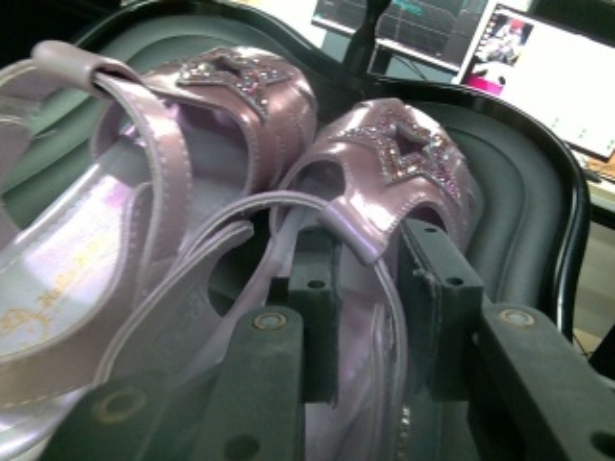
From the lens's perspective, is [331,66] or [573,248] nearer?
[573,248]

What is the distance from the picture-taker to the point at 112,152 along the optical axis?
163 millimetres

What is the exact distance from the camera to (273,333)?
0.225 feet

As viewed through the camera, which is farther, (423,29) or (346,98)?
(423,29)

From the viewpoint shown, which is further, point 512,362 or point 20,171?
point 20,171

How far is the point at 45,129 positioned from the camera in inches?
7.54

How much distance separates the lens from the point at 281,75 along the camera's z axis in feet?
0.564

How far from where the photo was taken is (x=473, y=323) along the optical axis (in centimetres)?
7.7

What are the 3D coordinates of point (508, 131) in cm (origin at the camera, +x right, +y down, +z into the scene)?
(11.4, -5.6, 23.0)

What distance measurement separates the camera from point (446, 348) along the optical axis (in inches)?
3.11

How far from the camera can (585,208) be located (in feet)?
0.647

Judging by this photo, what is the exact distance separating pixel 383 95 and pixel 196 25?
0.398ft

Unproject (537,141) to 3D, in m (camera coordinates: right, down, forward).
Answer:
(0.129, -0.050, 0.226)

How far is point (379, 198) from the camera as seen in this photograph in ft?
0.380

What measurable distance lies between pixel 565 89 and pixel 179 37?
1540 millimetres

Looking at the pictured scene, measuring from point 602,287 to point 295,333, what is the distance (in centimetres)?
160.3

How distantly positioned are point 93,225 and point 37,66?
5.5 cm

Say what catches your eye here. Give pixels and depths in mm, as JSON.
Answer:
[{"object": "black shelf tray", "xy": [539, 173], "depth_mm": 216}]
